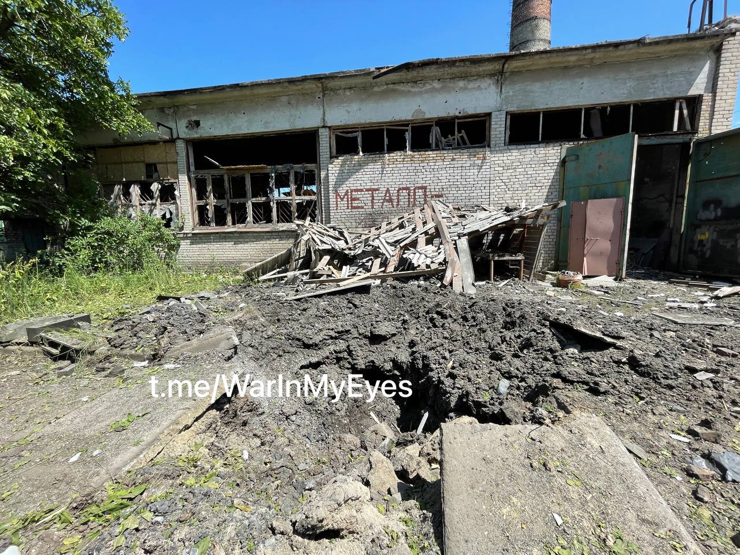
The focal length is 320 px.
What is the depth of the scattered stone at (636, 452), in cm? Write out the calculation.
Opposite edges: (624, 442), (647, 460)
Actual span ~ 19.1 cm
Apparent span = sqrt((647 - 624)**2 + (460 - 442)**2) = 29 px
Distance from the camera = focal length * actual span / apparent span = 320 * 19.1 / 29 = 210.8 cm
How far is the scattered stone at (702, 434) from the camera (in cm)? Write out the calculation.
Opposite edges: (687, 428), (721, 439)
Actual span ~ 24.4 cm
Apparent span = sqrt((721 - 687)**2 + (439 - 428)**2) = 36 px
Distance from the camera = focal length * actual span / apparent span = 320 * 24.4 / 36 = 216.9 cm
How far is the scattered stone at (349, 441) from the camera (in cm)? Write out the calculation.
Opposite edges: (339, 442), (360, 442)
Actual span ~ 19.7 cm
Apparent span = 360 - 339 = 21 px
Distance from the camera = focal length * actual span / apparent span = 320 * 19.7 / 21 = 300.2 cm
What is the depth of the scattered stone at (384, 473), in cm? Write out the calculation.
Opposite edges: (379, 451), (379, 493)
Actual span ~ 28.6 cm
Apparent span = 493 - 451 = 42 px
Distance from the camera = focal length * actual span / apparent span = 320 * 28.6 / 42 = 217.9 cm
